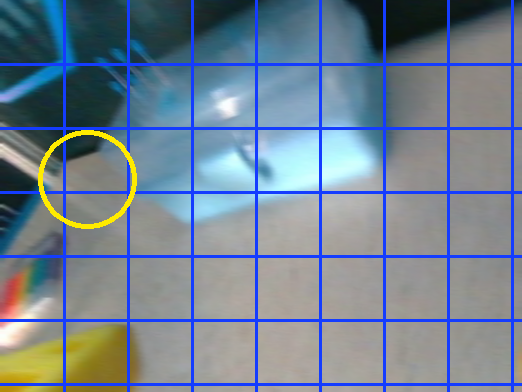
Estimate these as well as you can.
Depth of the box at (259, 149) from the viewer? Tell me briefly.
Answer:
The box at (259, 149) lies at roughly 14.6 inches from the camera.
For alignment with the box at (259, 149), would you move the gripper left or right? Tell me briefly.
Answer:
The box at (259, 149) is positioned to the gripper's left.
